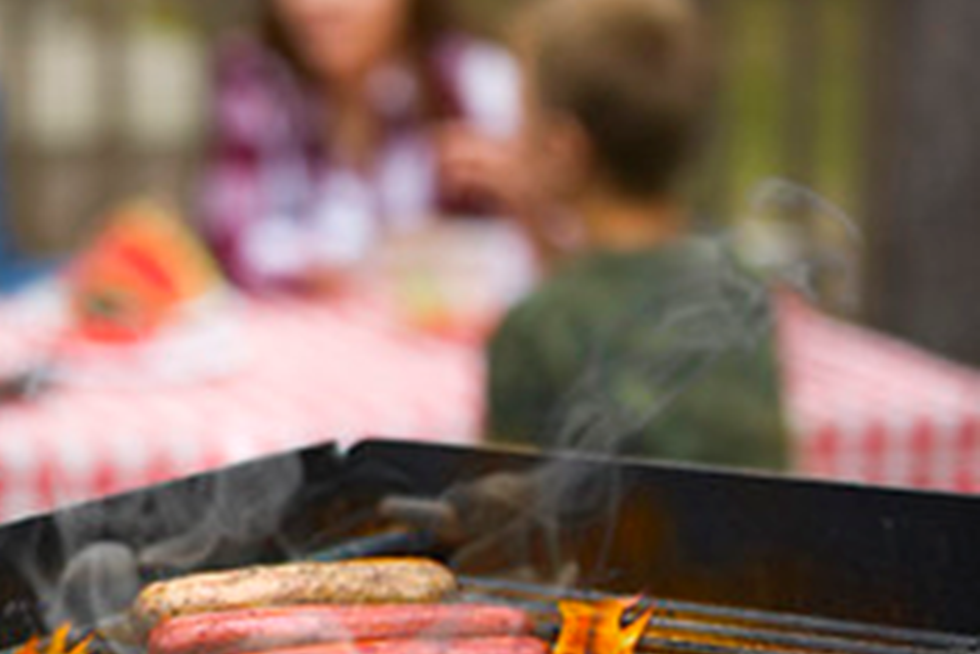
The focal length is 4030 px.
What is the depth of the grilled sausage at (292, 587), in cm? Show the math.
Edge pixels: (133, 601), (453, 573)
True size ≈ 12.3 cm
Size in pixels = √((453 − 133)² + (601 − 573)²) = 321 px
Depth = focal length × true size ÷ size in pixels = 4030 × 12.3 ÷ 321 = 154.4 cm
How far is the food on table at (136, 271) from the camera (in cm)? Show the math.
Edge pixels: (76, 326), (199, 239)
True size ≈ 12.2 cm
Size in pixels = √((199 − 76)² + (326 − 239)²) = 151 px
Depth = focal length × true size ÷ size in pixels = 4030 × 12.2 ÷ 151 = 325.6 cm
